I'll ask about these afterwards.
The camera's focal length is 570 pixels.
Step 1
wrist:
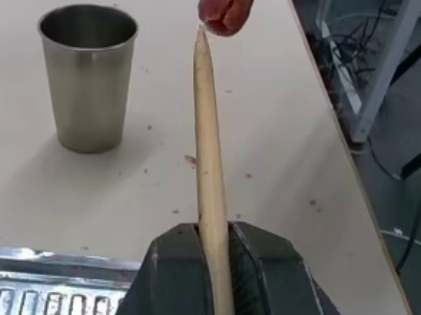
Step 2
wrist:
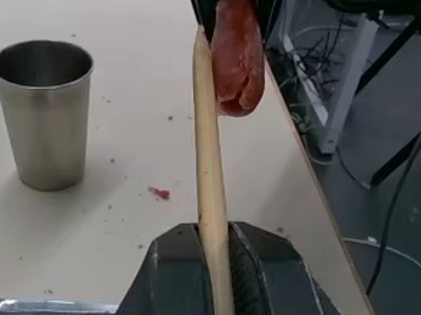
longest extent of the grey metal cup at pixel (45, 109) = 9.8 cm
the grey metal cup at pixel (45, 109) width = 5.1 cm
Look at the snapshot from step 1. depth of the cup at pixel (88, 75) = 34.3 cm
